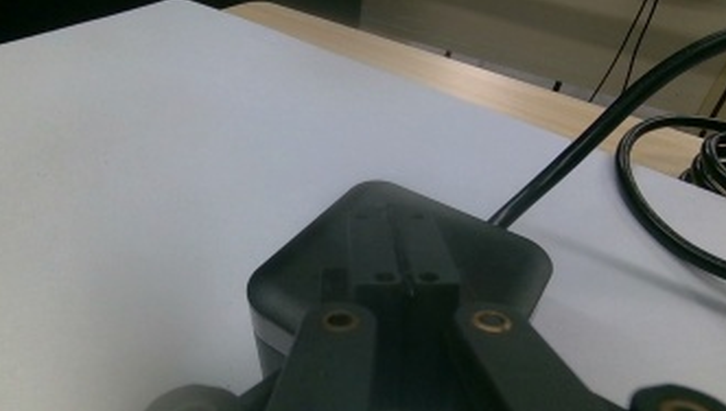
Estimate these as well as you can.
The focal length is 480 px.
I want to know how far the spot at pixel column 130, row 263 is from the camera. 0.190 m
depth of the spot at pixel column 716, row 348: 0.171 m
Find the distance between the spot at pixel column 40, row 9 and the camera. 0.600 m
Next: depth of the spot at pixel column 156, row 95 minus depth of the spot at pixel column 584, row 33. -0.940 m
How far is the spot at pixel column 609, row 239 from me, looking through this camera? 0.214 m
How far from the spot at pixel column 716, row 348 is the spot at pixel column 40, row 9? 0.755 m
